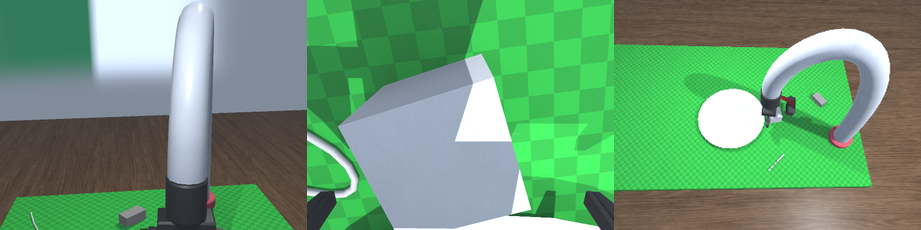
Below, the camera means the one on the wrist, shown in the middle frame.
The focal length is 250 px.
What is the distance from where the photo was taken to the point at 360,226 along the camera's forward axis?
0.458ft

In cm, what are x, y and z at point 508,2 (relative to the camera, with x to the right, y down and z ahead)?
(1.9, -4.4, 9.9)

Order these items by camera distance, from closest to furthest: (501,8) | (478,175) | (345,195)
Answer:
(478,175), (501,8), (345,195)

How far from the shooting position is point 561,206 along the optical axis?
0.440 ft

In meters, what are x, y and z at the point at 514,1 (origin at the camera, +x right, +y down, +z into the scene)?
(0.021, -0.044, 0.098)

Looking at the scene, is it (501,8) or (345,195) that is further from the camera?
(345,195)

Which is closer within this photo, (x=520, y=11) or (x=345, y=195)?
(x=520, y=11)

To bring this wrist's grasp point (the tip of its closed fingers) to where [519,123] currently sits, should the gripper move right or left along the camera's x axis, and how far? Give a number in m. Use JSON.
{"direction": "right", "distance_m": 0.027}

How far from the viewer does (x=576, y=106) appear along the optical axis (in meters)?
0.114

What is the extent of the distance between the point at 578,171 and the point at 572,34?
0.218 ft

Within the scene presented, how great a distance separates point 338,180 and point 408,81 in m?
0.068

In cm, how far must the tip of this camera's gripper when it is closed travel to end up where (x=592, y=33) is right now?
8.4

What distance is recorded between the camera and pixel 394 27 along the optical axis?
0.335 ft

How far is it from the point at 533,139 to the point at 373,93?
0.251 ft

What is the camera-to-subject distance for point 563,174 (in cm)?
12.7

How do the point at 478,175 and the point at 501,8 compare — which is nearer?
the point at 478,175

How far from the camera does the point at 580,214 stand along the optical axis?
0.445 ft

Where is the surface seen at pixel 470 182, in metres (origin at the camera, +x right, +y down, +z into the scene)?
(0.003, 0.020, 0.076)

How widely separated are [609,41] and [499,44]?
45 mm

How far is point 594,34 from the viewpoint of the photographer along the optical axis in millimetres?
103

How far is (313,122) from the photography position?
11.7cm

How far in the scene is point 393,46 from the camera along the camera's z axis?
10.5cm

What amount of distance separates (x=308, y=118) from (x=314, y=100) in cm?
1.0

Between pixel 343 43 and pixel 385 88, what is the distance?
0.026m

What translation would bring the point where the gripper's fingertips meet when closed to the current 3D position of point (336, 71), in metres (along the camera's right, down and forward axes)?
(-0.053, -0.051, 0.008)

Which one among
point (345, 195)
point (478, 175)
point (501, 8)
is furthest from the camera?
point (345, 195)

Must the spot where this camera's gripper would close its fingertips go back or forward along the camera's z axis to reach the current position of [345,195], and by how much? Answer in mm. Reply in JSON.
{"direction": "forward", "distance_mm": 27}
